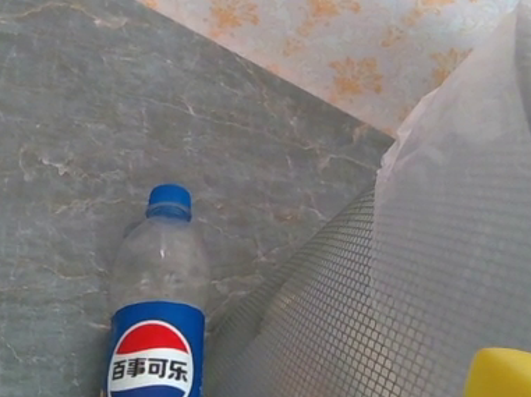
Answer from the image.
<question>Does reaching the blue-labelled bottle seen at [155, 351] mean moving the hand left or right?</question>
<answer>left</answer>
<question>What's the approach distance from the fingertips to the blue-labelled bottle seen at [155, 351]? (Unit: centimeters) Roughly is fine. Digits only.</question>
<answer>15</answer>
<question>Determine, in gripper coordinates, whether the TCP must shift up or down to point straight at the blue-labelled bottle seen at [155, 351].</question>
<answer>down</answer>
